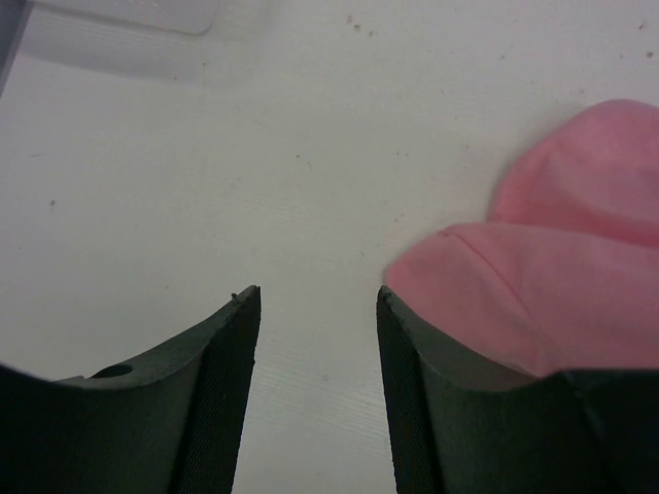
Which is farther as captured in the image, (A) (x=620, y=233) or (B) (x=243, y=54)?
(B) (x=243, y=54)

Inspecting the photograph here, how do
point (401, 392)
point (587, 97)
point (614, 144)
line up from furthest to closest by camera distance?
point (587, 97)
point (614, 144)
point (401, 392)

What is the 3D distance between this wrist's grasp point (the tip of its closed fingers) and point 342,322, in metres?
0.187

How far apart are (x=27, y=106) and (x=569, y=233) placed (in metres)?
0.491

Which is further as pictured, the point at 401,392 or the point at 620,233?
the point at 620,233

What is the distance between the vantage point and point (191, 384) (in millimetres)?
75

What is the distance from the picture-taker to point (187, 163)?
1.155 feet

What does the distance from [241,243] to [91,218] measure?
13.6cm

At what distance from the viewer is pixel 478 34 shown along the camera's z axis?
0.359 metres

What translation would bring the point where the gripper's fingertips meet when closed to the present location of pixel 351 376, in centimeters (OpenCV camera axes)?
(2.1, 7.8, 17.8)

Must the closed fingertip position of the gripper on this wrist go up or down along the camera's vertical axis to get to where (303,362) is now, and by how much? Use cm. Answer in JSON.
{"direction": "down", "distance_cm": 6.8}

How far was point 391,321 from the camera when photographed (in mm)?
117

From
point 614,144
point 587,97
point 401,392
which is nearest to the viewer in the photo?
point 401,392

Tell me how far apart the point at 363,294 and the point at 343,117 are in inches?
6.13

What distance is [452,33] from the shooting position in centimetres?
35.9

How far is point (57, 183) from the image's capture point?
35.4 cm

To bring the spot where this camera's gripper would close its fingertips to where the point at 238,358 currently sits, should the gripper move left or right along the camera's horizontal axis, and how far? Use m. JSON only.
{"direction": "left", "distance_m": 0.020}

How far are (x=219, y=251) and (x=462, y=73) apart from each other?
0.265 metres

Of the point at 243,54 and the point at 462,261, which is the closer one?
the point at 462,261

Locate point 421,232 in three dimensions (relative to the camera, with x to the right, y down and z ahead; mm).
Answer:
(72, -15, 339)

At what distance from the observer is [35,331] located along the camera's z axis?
0.339m

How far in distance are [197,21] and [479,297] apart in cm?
34.9

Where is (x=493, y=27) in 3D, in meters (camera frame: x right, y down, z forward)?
(0.142, -0.202, 0.359)

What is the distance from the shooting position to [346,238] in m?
0.340

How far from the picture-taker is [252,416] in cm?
32.5

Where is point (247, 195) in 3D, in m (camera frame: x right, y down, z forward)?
(-0.077, -0.048, 0.347)

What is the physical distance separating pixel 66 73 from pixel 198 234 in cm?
19.9
